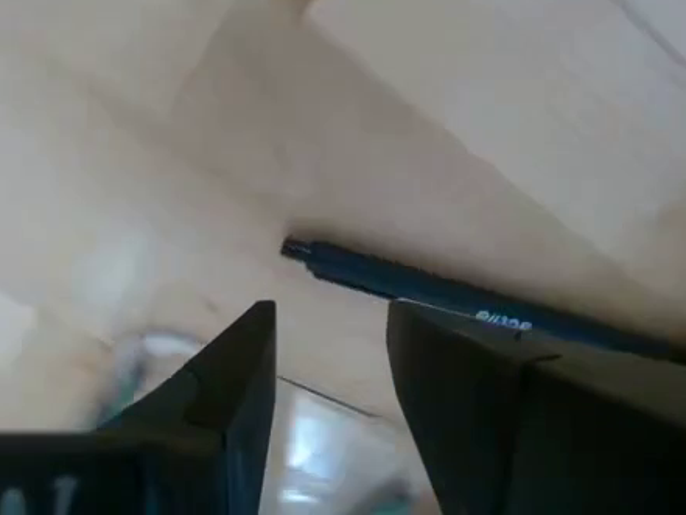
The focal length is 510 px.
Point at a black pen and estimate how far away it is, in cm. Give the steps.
Position in the image: (422, 285)
Edges: (282, 248), (662, 359)
Apparent size = √((662 − 282)² + (359 − 248)²) = 396 px
Real size ≈ 13.0 cm
Depth = focal length × real size / apparent size = 510 × 13.0 / 396 = 16.7 cm
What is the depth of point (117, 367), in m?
0.205
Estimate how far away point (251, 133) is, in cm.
13.9
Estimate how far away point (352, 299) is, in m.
0.170
